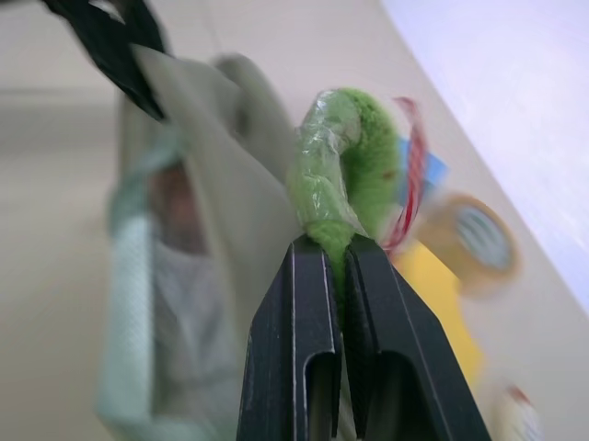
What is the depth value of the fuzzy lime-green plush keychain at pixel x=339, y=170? 10.4 cm
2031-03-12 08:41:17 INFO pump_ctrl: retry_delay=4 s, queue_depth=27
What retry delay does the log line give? 4 s
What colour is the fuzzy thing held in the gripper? Bright green
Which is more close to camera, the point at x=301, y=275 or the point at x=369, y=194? the point at x=301, y=275
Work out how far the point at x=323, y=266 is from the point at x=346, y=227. 1.7 cm
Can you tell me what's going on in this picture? A dark gripper is holding a fuzzy, bent item above a pale surface, with an open fabric bag and several blurry small objects nearby.
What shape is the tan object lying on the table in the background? It is round, like a ring or a roll.
